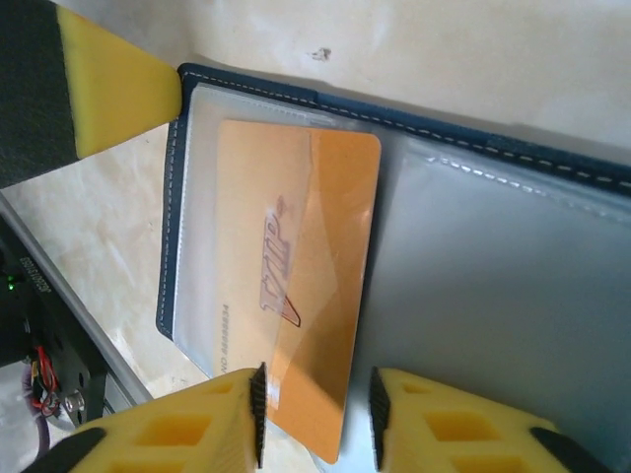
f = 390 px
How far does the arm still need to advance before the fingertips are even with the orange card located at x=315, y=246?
Around 2 centimetres forward.
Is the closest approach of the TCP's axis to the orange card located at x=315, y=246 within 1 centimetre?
No
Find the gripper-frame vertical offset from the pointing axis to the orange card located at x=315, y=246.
You'd move 3 centimetres up.
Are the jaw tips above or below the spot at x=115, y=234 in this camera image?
In the camera image, the jaw tips are below the spot at x=115, y=234.
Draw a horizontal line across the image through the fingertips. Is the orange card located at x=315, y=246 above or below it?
In the image, the orange card located at x=315, y=246 is above the fingertips.
